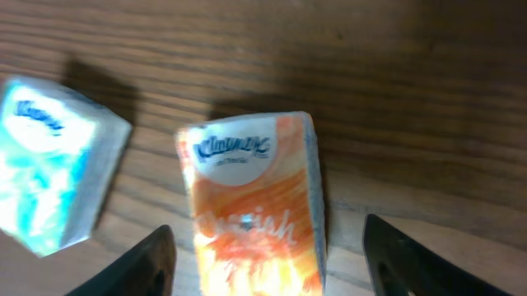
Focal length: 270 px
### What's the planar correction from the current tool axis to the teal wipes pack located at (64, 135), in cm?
8.7 centimeters to the left, 2.7 centimeters up

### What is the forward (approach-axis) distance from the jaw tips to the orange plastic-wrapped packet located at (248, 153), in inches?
approximately 0.7 inches

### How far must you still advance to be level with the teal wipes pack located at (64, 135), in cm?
approximately 3.6 centimeters

